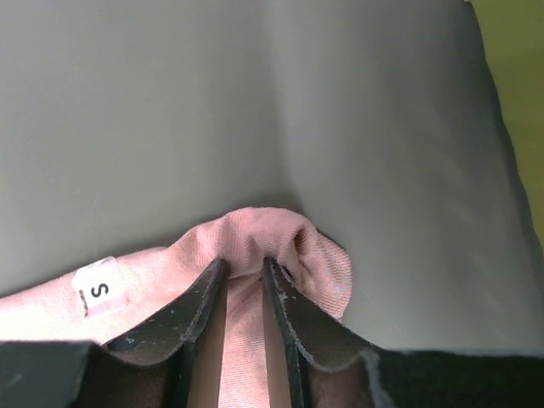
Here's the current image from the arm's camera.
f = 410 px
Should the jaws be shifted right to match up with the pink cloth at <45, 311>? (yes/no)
No

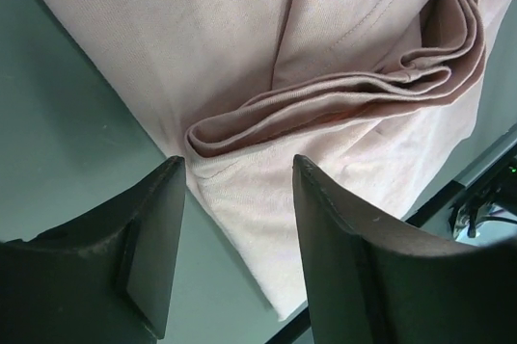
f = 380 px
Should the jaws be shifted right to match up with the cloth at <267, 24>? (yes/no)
Yes

